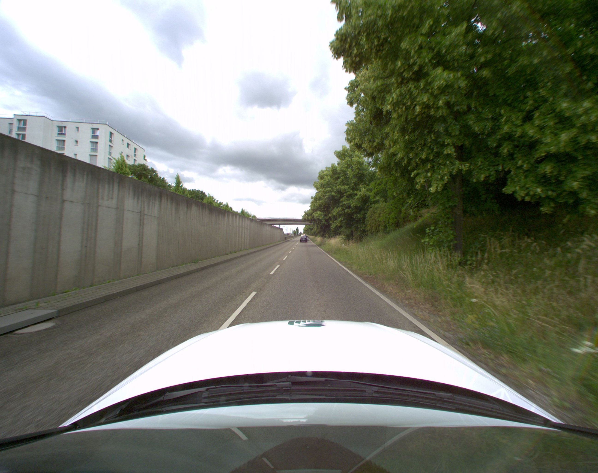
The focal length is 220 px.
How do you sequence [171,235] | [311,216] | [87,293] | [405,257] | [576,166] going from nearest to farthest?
[576,166]
[87,293]
[405,257]
[171,235]
[311,216]

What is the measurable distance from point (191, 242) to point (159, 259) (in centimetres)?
264

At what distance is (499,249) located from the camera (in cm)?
546

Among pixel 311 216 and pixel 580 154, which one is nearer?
pixel 580 154

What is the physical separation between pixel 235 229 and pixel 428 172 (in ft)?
53.1

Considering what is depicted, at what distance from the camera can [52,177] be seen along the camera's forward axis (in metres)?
5.17

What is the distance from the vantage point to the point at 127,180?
7401 millimetres

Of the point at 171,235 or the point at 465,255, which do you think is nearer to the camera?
the point at 465,255

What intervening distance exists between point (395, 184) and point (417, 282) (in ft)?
20.6

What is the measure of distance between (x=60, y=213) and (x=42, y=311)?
2375mm

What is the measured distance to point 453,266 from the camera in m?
6.17

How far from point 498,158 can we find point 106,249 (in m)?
10.7

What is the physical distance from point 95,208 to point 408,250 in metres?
11.2

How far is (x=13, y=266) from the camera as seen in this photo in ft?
14.7

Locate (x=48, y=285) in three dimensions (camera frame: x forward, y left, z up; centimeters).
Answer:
(514, 585, -113)

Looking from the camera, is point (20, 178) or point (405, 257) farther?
point (405, 257)

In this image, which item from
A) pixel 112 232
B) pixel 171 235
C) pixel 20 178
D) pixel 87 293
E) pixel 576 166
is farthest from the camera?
pixel 171 235

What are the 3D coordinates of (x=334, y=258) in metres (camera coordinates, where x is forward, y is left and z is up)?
(15.68, -2.18, -1.60)

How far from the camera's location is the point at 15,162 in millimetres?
4525

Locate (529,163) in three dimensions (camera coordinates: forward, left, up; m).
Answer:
(4.60, -4.64, 1.44)

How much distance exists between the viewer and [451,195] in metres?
6.60

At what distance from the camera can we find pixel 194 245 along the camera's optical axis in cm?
1193

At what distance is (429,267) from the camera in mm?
6213
